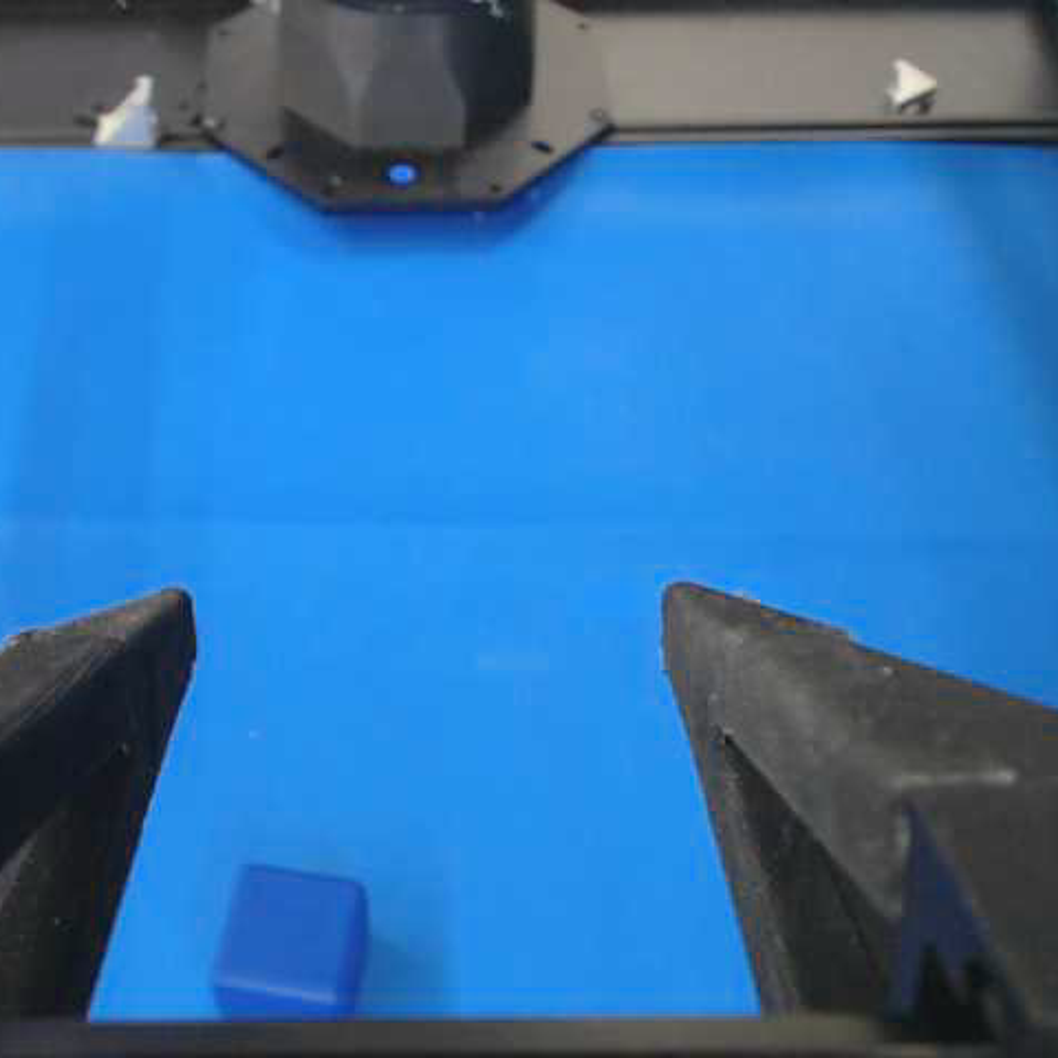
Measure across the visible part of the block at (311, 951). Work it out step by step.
Physical size: about 4.5 cm
Edge pixels: (222, 937), (366, 960)
Size in pixels = sqrt((366 - 222)^2 + (960 - 937)^2) = 146 px
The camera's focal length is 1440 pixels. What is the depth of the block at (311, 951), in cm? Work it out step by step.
Distance from the camera = focal length * physical size / size in pixels = 1440 * 4.5 / 146 = 44.4 cm
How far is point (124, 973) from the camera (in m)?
0.45
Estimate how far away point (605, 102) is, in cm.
69.4
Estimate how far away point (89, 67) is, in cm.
74.7
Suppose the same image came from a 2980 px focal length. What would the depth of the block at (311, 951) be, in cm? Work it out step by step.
Distance from the camera = focal length * physical size / size in pixels = 2980 * 4.5 / 146 = 91.8 cm
